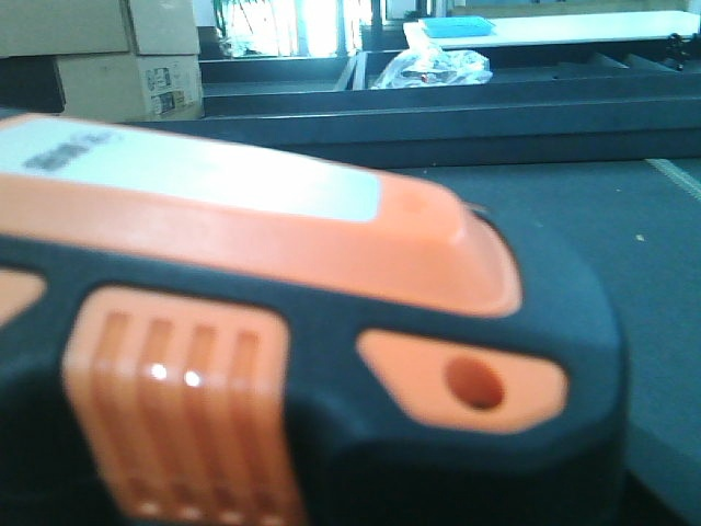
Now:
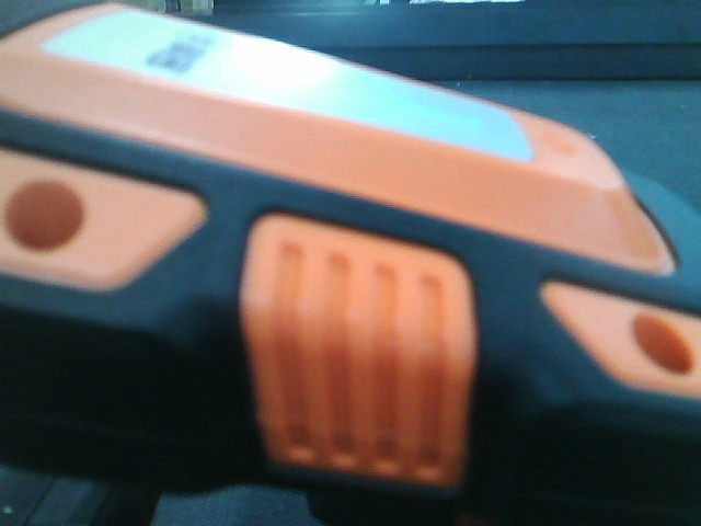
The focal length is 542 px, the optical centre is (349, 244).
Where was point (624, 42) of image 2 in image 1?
[567, 131]
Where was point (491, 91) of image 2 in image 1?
[453, 178]
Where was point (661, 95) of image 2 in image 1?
[600, 178]
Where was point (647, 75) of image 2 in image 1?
[590, 157]
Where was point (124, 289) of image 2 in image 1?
out of view
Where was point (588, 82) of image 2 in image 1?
[538, 166]
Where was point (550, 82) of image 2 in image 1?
[505, 167]
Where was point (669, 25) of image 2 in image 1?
[605, 116]
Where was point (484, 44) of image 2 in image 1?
[445, 137]
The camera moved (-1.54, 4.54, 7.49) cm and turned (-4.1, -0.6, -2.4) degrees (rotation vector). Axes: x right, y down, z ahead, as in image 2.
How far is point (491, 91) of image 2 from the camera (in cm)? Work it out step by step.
Same point in image 1: (453, 178)
Lens distortion: small
Without the rotation = (453, 178) rotated by (4.1, 0.6, 2.4) degrees = (464, 143)
Shift in y = 143 - 91 = 52 px
Pixels from centre = 143 - 244 = -101 px
Depth = (focal length * move down - pixels from centre * move ahead) / shift = (542 * 4.54 - (-101) * 7.49) / 52 = (2460.68 - (-756.49)) / 52 = 3217.17 / 52 = 61.9 cm
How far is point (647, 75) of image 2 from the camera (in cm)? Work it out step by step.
Same point in image 1: (590, 157)
Lens distortion: small
Without the rotation = (590, 157) rotated by (4.1, 0.6, 2.4) degrees = (604, 127)
Shift in y = 127 - 75 = 52 px
Pixels from centre = 127 - 244 = -117 px
Depth = (focal length * move down - pixels from centre * move ahead) / shift = (542 * 4.54 - (-117) * 7.49) / 52 = (2460.68 - (-876.33)) / 52 = 3337.01 / 52 = 64.2 cm
